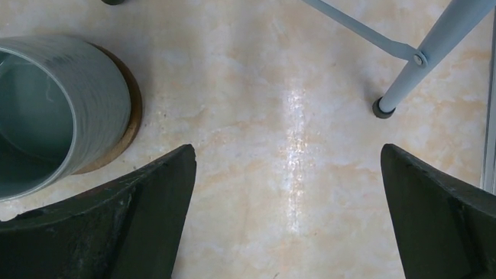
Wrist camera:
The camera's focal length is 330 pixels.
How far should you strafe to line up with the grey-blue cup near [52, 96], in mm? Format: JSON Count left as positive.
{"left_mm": 188}
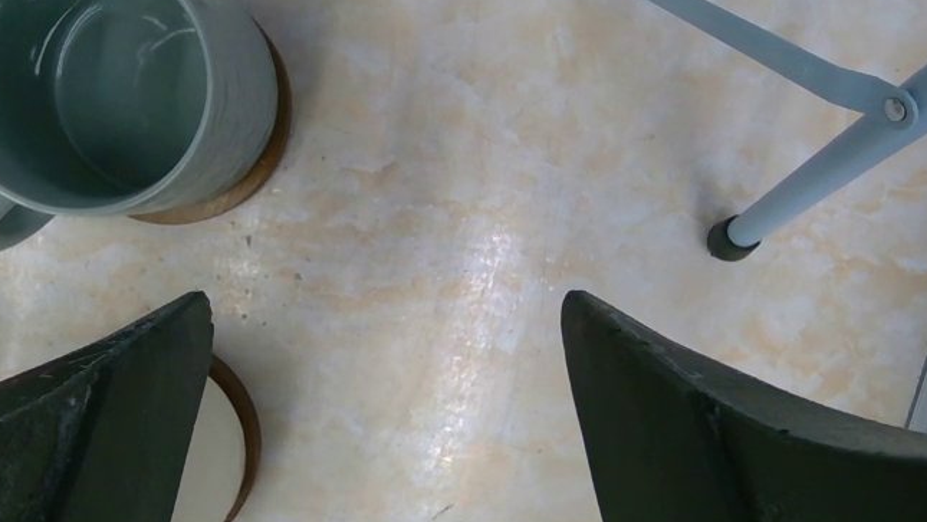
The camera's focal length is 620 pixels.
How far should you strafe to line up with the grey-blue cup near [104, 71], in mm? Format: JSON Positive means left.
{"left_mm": 128}
